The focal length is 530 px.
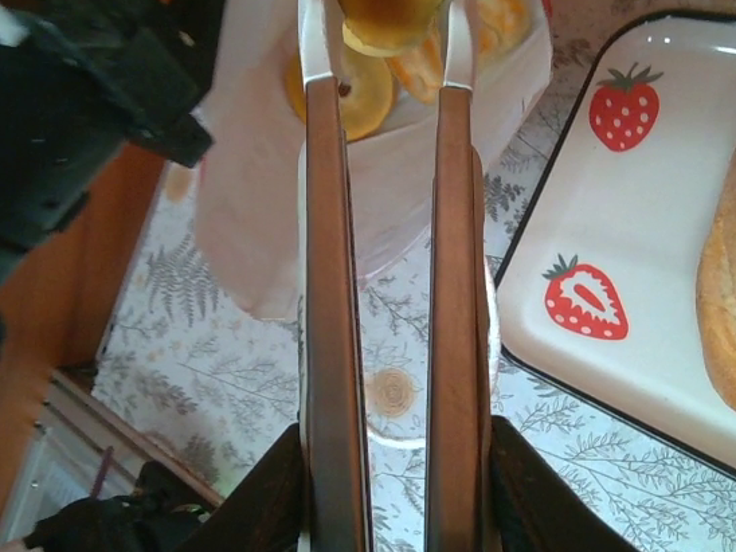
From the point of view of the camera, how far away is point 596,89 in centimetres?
37.1

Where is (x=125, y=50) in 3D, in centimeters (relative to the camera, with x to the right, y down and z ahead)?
(-7.3, -6.8, 15.7)

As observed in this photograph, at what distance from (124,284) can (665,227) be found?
583 mm

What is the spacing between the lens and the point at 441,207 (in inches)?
3.73

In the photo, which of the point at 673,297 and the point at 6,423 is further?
the point at 6,423

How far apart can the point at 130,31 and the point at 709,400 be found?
348 mm

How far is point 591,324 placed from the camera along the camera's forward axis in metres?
0.35

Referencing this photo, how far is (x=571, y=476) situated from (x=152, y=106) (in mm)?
328

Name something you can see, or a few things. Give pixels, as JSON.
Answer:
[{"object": "yellow roll", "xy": [355, 93]}]

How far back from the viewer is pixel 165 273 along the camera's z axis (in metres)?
0.60

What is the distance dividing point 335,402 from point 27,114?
148mm

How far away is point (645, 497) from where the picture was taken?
0.32 meters

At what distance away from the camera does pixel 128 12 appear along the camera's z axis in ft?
0.51

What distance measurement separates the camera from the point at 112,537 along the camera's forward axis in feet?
1.28

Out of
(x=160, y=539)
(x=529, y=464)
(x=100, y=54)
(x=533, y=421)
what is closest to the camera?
(x=529, y=464)

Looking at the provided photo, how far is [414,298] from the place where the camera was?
1.405ft

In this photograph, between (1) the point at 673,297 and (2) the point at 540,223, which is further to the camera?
(2) the point at 540,223

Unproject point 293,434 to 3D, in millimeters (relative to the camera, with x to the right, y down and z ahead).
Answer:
(-12, 25, 84)
